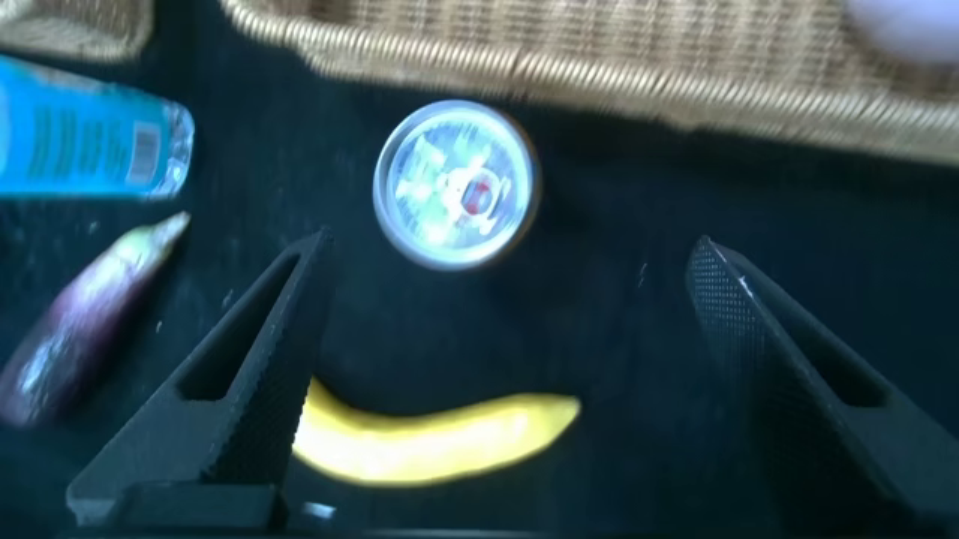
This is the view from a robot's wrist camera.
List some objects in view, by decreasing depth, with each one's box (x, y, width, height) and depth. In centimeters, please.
purple eggplant: [0, 213, 190, 214]; 28.8 cm
yellow banana: [294, 380, 286, 107]; 27.5 cm
woven wicker basket: [222, 0, 737, 163]; 23.1 cm
round clear container: [373, 100, 166, 171]; 18.2 cm

